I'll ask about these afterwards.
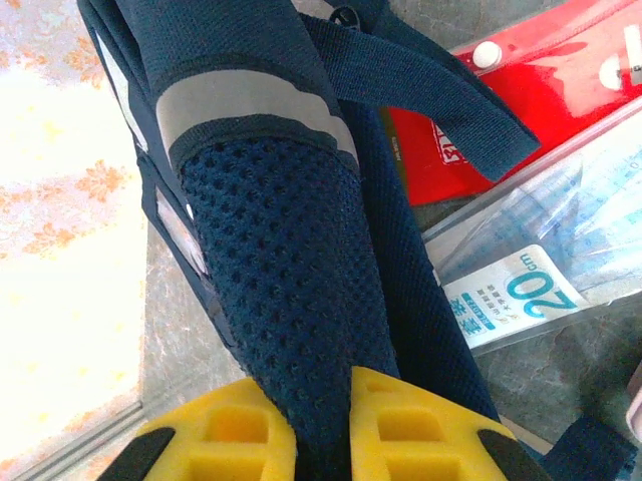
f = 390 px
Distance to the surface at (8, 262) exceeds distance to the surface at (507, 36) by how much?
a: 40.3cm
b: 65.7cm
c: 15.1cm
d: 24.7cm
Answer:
d
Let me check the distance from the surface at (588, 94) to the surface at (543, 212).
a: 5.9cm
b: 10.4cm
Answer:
a
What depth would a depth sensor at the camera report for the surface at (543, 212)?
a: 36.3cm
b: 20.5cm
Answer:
b
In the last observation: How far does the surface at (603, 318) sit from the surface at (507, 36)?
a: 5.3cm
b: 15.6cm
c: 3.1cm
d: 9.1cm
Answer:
b
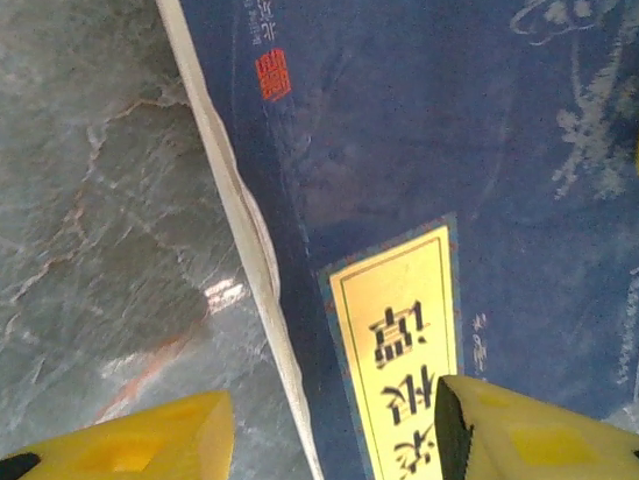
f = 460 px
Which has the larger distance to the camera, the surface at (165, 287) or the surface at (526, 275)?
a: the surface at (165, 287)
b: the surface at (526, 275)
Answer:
b
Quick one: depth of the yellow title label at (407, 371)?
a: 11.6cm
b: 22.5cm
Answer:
a
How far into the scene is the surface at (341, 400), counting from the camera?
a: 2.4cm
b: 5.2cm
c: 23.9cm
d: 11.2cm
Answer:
d
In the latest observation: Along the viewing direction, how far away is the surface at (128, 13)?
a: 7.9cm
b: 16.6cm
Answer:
a
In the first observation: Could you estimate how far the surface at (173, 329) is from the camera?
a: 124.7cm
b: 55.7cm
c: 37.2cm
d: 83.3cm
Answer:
b
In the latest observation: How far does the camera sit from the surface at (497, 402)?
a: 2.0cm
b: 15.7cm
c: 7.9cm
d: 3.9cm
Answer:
c
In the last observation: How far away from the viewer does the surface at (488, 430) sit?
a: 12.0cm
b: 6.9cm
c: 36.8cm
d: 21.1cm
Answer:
b
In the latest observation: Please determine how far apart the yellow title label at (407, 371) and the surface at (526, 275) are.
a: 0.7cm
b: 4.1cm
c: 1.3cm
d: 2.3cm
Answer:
b
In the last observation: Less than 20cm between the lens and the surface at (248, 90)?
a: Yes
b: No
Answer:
a
